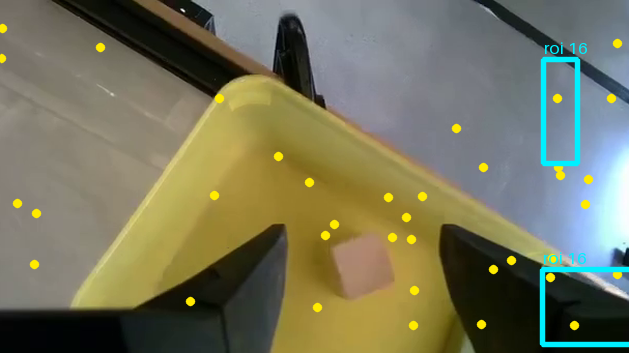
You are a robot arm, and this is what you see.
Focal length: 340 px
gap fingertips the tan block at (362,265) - 72 mm
